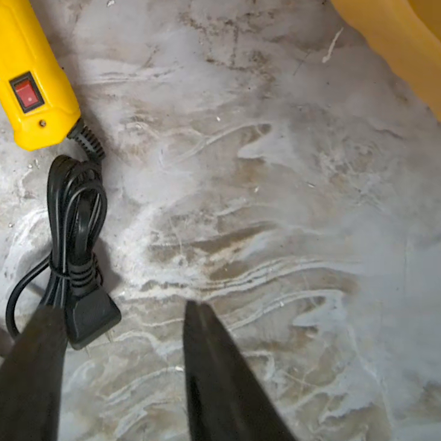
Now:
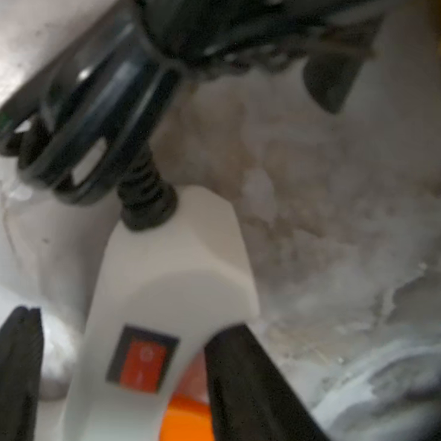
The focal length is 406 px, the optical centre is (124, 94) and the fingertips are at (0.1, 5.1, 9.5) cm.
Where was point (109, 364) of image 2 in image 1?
out of view
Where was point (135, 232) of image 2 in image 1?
out of view
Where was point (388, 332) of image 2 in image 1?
[27, 205]
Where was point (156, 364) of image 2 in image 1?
out of view
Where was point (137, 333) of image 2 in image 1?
out of view
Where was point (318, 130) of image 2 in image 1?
out of view
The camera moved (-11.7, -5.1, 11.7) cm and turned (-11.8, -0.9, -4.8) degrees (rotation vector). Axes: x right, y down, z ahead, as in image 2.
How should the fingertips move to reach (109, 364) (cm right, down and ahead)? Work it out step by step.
Match in image 1: out of view, so can't triangulate
Estimated depth ≈ 7.6 cm
Right of the camera ≈ -0.3 cm
Down from the camera ≈ 4.7 cm
From the fingertips = (right, down, depth) - fingertips = (-0.3, 4.7, 7.6) - (0.1, 5.1, 9.5) = (-0.4, -0.4, -1.9) cm
Between the fingers? maybe
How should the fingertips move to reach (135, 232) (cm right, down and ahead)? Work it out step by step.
Match in image 1: out of view, so can't triangulate
Estimated depth ≈ 7.5 cm
Right of the camera ≈ 0.2 cm
Down from the camera ≈ 2.4 cm
From the fingertips = (right, down, depth) - fingertips = (0.2, 2.4, 7.5) - (0.1, 5.1, 9.5) = (0.1, -2.7, -2.0) cm
Between the fingers? no
